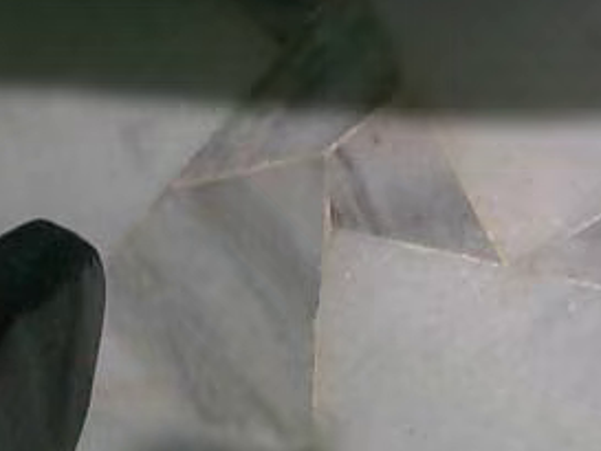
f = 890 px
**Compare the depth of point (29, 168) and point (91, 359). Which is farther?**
Point (29, 168)

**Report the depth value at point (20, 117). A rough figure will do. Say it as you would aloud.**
Seven hundred seventeen millimetres

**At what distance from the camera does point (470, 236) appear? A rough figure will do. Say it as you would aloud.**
Six hundred seventy millimetres

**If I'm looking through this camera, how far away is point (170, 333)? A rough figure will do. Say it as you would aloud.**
Six hundred eighty-one millimetres

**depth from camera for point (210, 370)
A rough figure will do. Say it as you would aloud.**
Six hundred seventy-six millimetres

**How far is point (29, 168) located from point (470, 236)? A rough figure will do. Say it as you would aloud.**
Three hundred forty-four millimetres

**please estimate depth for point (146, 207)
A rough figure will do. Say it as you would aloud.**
Six hundred ninety-four millimetres

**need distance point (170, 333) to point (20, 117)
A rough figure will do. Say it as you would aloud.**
Two hundred ten millimetres

